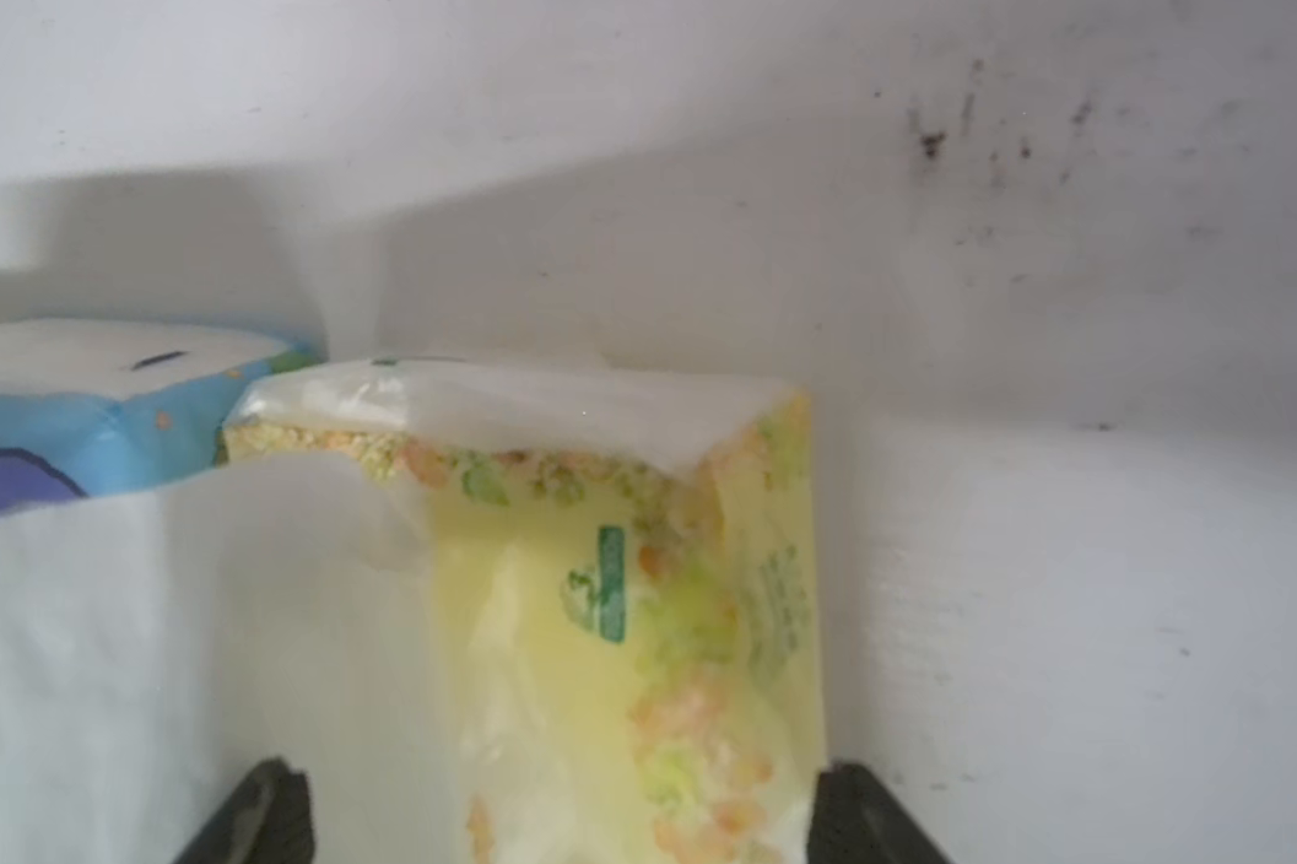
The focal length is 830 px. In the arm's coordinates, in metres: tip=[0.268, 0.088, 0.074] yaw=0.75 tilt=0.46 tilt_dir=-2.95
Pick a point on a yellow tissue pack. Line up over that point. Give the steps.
Yellow tissue pack: pixel (614, 498)
Spot straight below the gripper: (618, 677)
Error right in the image ≈ -0.002 m
Error up in the image ≈ 0.025 m
Image right, in the arm's axes = (cos(yaw), sin(yaw)) = (cos(0.75), sin(0.75)) = (0.732, 0.682)
Image up, in the arm's axes = (-sin(yaw), cos(yaw)) = (-0.682, 0.732)
Move = error right · image right + error up · image up = -0.002 · (0.732, 0.682) + 0.025 · (-0.682, 0.732) = (-0.019, 0.017) m
New position = tip + move = (0.268, 0.088) + (-0.019, 0.017) = (0.249, 0.105) m
Distance to move = √((-0.019)² + 0.017²) = 0.025 m
Lined up before the move (within 0.02 m)? 0.025 ≥ 0.02, so no
